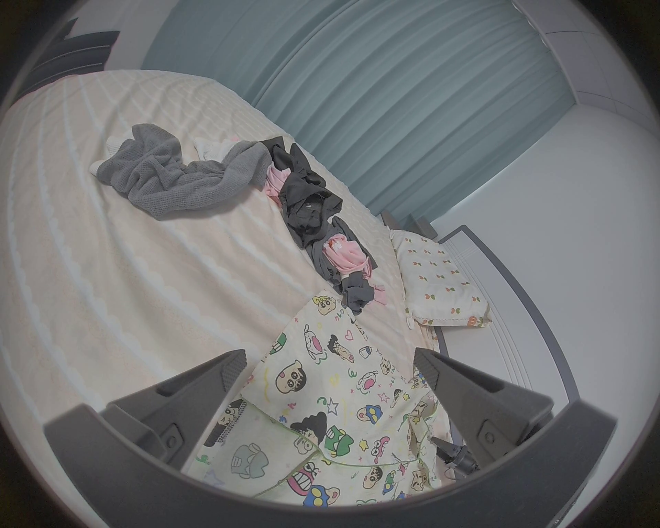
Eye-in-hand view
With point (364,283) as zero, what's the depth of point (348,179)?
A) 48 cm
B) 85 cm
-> B
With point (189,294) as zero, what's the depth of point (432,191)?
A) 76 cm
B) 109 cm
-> B
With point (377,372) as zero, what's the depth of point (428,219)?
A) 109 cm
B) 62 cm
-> A
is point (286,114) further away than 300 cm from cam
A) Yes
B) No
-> B
